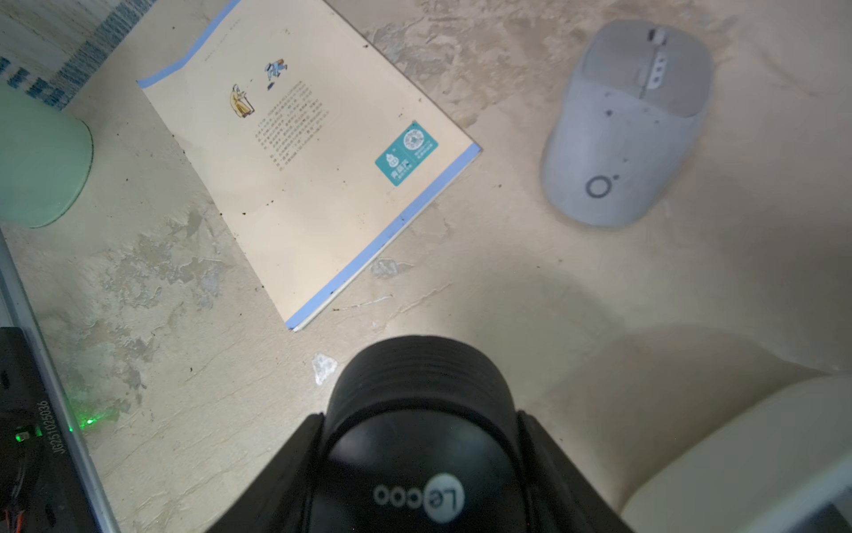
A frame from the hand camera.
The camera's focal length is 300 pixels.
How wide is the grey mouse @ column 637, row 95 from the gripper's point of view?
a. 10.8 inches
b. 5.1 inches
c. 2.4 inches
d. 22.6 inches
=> c
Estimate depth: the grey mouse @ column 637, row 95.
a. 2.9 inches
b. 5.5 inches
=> b
